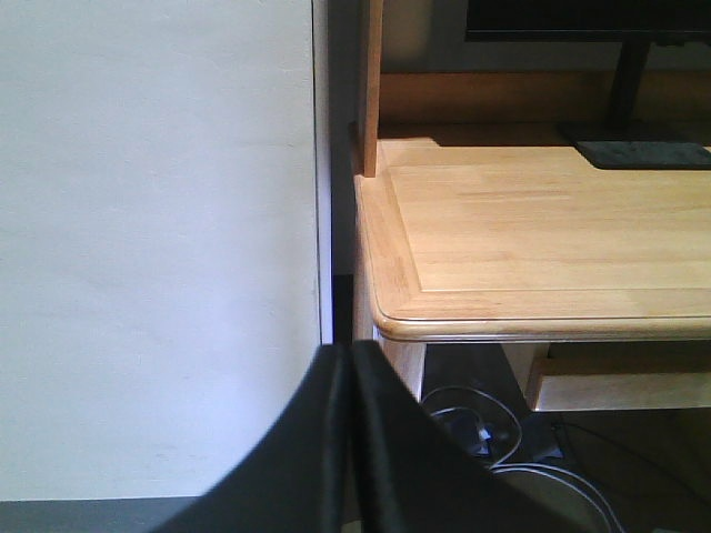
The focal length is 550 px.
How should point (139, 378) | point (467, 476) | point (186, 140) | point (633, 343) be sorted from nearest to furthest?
point (467, 476), point (633, 343), point (186, 140), point (139, 378)

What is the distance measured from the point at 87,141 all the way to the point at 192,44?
17.8cm

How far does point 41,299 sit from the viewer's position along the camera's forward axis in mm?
775

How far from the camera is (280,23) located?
60.0 cm

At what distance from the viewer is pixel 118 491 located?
0.98 m

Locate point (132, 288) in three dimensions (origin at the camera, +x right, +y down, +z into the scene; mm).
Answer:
(-293, 63, 770)

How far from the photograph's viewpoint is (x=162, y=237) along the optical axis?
0.73 metres

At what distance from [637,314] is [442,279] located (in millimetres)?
159

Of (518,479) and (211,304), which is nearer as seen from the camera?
(211,304)

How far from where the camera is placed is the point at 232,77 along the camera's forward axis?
0.63m

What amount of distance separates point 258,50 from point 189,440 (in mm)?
648

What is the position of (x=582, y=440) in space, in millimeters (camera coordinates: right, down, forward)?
(549, 453, 1272)

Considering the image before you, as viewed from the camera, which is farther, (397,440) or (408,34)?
(408,34)

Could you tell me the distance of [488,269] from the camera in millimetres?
514

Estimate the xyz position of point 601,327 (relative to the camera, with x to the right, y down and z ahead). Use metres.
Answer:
(0.210, 0.068, 0.450)

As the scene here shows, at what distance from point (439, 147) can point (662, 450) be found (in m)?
0.95

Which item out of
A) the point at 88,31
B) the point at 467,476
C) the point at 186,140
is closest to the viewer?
the point at 467,476

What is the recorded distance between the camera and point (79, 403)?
2.871ft

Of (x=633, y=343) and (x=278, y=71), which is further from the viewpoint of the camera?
(x=278, y=71)

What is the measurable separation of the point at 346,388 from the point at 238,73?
586 mm

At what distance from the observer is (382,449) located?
0.08 meters

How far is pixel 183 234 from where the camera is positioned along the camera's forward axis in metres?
0.73

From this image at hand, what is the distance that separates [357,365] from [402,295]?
1.247 ft
